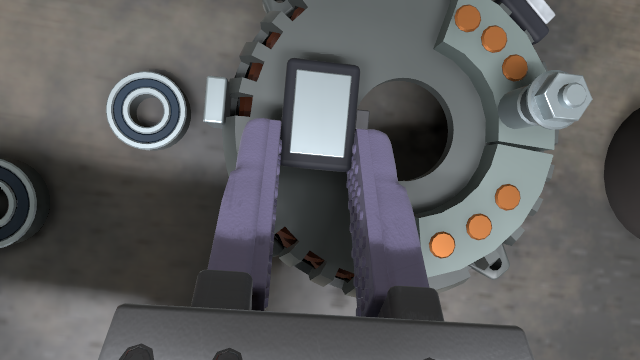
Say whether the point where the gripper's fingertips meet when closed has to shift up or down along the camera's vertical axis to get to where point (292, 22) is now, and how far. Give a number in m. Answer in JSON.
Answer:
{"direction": "up", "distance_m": 0.042}

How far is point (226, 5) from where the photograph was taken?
0.201 meters

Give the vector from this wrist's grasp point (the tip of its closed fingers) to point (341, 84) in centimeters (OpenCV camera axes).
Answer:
(0.8, -1.7, -0.8)

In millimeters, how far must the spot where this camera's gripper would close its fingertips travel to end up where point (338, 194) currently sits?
23

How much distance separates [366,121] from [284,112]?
0.081ft

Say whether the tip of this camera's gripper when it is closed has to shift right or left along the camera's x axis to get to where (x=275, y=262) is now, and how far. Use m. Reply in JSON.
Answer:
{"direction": "left", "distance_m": 0.020}

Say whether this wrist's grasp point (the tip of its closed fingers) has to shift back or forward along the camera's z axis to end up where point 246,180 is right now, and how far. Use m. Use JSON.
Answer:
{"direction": "back", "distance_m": 0.027}

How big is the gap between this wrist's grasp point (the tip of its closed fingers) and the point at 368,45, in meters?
0.043

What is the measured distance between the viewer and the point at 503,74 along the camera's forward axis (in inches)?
5.50

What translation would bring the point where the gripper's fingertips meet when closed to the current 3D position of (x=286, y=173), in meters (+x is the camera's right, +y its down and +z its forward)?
(-0.010, 0.009, 0.014)

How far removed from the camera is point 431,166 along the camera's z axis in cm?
21.3

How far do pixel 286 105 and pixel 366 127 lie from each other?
25 millimetres

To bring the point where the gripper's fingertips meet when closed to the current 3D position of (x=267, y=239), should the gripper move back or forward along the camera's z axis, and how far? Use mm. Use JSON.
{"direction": "back", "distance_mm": 38}

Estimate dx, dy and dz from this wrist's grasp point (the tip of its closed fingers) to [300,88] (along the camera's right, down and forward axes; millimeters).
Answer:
(-4, -15, -9)

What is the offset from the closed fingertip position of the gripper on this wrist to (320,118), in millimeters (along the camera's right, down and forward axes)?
(1, -7, -8)

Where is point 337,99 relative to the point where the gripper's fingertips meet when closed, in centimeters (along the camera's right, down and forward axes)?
(0.6, -1.2, -0.8)

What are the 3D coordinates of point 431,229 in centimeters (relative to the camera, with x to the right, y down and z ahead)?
(3.7, 1.6, 13.9)

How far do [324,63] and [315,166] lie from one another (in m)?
0.030

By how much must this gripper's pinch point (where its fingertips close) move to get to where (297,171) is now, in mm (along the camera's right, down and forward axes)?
(-6, 8, 14)

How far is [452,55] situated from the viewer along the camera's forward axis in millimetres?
144
